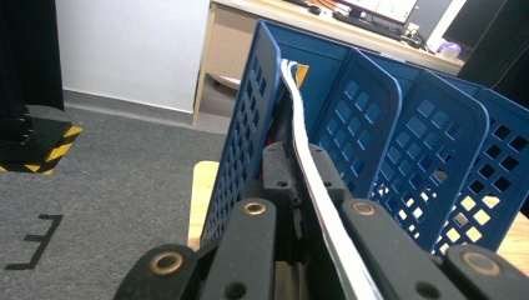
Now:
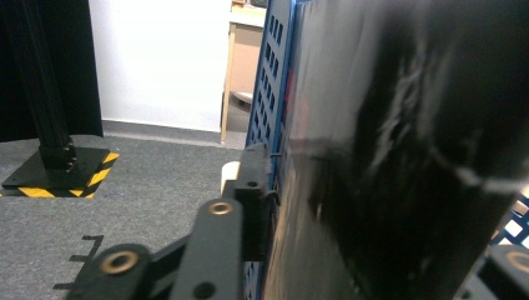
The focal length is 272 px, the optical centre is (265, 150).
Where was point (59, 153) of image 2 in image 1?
[12, 123]
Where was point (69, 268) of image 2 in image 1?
[23, 248]
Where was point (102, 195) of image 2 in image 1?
[63, 172]
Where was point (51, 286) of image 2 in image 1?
[3, 267]
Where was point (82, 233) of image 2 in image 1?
[39, 211]
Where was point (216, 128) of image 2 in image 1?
[189, 108]
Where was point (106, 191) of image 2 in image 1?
[67, 168]
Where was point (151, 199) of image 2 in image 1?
[116, 179]
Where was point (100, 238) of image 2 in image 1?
[59, 217]
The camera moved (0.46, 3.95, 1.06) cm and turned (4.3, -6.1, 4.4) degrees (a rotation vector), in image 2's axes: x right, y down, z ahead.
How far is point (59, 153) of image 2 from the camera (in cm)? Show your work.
Same point in image 1: (12, 123)
Lens distortion: small
Corrected for the turn = (12, 123) rotated by (-4.3, 6.1, -4.4) degrees = (61, 162)
Parallax in y = 162 - 153 = 9 px, too small to triangulate
Depth by eye ≈ 114.2 cm
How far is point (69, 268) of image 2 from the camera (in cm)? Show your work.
Same point in image 1: (23, 248)
Lens distortion: small
Corrected for the turn = (23, 248) rotated by (-4.3, 6.1, -4.4) degrees = (72, 279)
Parallax in y = 279 - 268 = 11 px
Pixels from centre = 279 - 150 = 129 px
Depth = (focal length · move down - pixels from centre · move ahead) / parallax = (272 · 3.95 - 129 · 1.06) / 11 = (1074.4 - 136.74) / 11 = 937.66 / 11 = 85.2 cm
